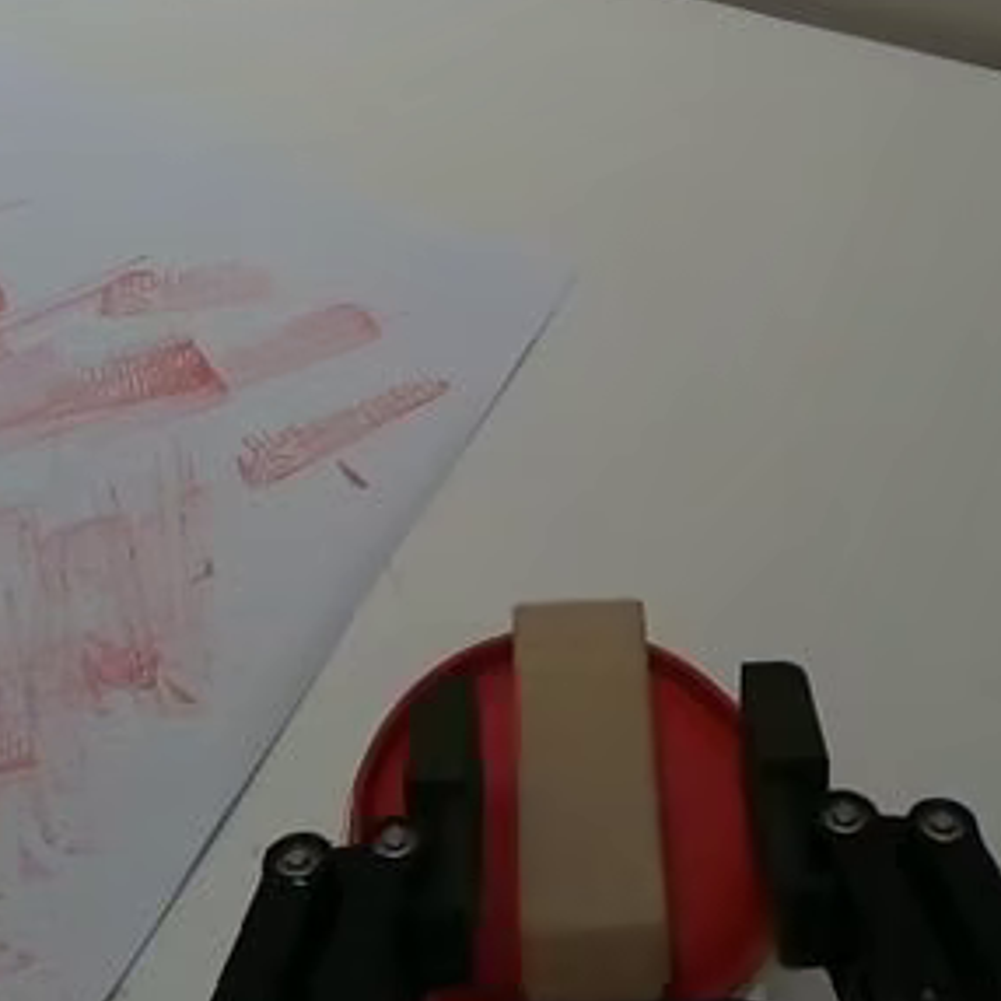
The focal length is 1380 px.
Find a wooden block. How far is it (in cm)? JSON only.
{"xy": [586, 799], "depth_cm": 16.2}
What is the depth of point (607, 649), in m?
0.171
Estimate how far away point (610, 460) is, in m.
0.254
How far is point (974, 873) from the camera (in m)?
0.141
